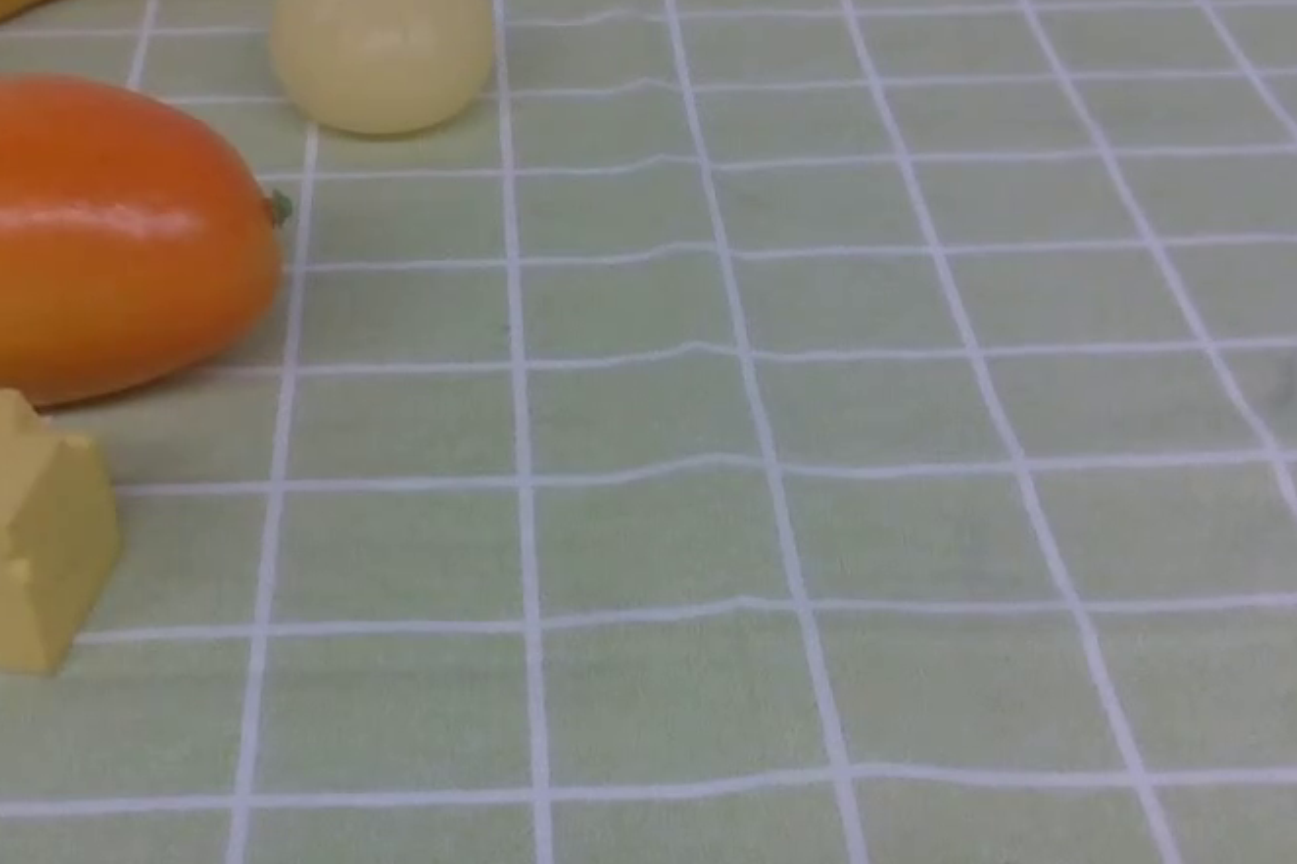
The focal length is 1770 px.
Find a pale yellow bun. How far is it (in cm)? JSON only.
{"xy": [383, 34], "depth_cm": 42.6}
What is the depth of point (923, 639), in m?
0.31
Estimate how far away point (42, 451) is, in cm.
29.8
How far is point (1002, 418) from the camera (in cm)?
35.5
